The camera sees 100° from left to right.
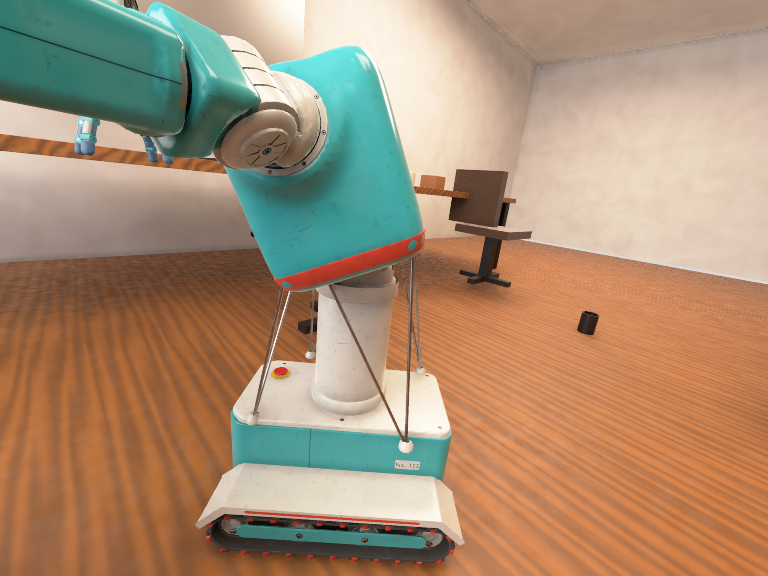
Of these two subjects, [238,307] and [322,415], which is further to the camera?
[238,307]

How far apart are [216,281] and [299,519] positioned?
189.1 centimetres

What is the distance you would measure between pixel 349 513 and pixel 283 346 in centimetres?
92.4

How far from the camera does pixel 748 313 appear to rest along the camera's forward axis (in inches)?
109.86

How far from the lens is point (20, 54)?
0.181m

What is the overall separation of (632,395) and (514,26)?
578.0 centimetres

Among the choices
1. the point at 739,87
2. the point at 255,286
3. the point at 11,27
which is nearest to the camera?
the point at 11,27

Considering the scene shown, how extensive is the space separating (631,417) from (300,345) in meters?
1.321

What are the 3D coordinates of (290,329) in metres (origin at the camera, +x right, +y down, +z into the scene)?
(-0.458, 0.203, 1.590)

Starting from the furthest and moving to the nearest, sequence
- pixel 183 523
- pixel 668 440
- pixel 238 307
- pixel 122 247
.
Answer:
pixel 122 247 > pixel 238 307 > pixel 668 440 > pixel 183 523

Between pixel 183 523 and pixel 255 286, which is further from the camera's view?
pixel 255 286

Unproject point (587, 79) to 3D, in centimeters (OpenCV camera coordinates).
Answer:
(359.3, -368.1, 572.6)

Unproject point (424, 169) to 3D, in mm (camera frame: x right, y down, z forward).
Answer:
(593, -1735, 4748)

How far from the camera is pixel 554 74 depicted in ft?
19.899

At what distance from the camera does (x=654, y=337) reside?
6.558 feet

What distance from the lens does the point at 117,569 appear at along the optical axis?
586mm

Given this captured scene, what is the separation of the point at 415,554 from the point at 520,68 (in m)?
7.276

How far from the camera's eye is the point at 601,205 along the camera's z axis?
19.168 ft

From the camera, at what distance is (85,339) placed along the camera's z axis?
1313 millimetres

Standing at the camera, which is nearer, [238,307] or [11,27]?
[11,27]

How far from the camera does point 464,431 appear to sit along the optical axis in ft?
3.358

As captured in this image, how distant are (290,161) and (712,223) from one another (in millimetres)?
6847

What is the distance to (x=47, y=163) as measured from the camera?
6.910 ft
